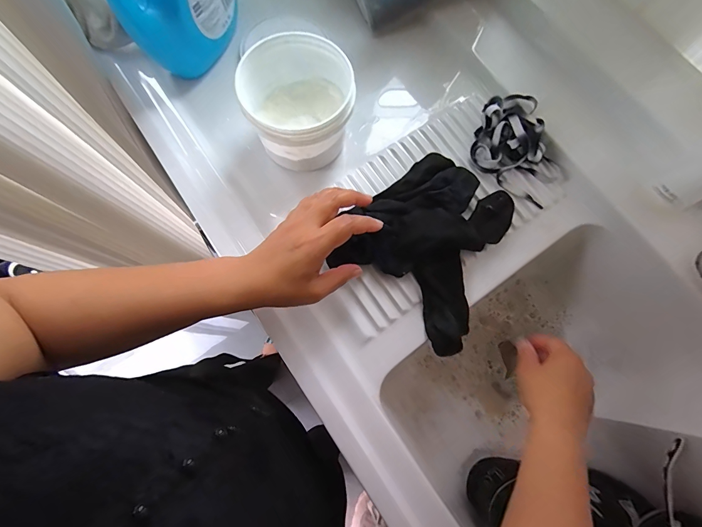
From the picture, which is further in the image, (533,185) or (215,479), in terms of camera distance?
(533,185)

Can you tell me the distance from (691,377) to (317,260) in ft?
1.670

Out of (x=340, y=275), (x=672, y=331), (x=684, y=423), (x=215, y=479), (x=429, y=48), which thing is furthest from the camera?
(x=429, y=48)

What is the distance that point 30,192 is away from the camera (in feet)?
1.854

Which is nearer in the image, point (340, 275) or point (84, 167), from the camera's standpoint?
point (340, 275)

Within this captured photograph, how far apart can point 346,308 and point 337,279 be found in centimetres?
7.2

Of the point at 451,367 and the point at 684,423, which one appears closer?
the point at 684,423

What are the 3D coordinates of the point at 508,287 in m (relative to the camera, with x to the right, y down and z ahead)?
(0.268, 0.040, 0.596)

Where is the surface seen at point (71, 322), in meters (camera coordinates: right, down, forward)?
(-0.227, 0.048, 0.284)

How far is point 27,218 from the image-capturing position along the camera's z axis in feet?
1.955

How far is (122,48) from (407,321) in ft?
1.791

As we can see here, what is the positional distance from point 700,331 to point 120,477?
63.7 centimetres

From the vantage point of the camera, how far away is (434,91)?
66.4cm

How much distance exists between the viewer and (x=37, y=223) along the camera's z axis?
61.6 centimetres

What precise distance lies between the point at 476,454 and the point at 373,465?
0.228 m

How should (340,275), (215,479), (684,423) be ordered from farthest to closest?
1. (684,423)
2. (340,275)
3. (215,479)

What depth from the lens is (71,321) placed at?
284mm

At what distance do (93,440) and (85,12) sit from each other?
572 mm

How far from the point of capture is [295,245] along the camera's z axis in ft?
1.006

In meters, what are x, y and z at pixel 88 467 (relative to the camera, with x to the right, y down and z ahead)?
(-0.129, 0.101, 0.173)

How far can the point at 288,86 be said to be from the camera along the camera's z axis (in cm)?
45.1

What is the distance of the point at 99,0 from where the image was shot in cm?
46.1

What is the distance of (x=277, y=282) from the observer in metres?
0.310
